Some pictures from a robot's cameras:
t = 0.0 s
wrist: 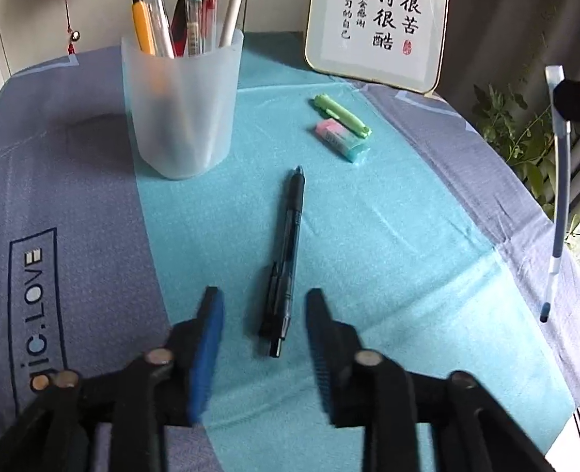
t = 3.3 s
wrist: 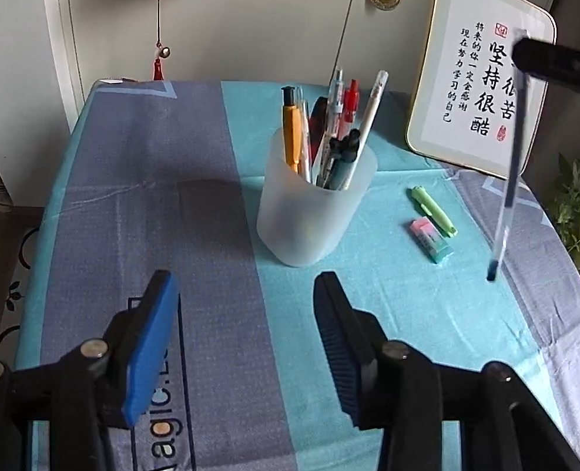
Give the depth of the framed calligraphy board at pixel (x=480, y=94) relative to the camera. roughly 0.384 metres
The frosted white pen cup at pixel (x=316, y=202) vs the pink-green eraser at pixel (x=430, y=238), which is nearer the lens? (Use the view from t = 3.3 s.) the frosted white pen cup
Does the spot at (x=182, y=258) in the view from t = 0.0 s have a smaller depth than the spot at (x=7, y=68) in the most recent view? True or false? true
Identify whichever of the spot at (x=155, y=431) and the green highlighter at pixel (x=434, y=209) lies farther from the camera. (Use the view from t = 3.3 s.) the green highlighter at pixel (x=434, y=209)
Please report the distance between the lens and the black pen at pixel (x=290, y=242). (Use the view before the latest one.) roughly 0.197 metres
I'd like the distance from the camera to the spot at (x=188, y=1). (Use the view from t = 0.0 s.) roughly 0.158 metres
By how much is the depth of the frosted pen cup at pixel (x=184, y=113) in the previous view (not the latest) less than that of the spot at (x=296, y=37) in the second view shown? 0.442 metres
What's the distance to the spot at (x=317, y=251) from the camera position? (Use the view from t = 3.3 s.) roughly 0.288 metres
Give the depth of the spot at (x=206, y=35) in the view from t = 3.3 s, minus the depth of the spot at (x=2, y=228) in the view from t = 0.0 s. 0.421 metres
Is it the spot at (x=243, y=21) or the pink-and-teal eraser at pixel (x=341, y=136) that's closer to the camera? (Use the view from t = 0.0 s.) the pink-and-teal eraser at pixel (x=341, y=136)
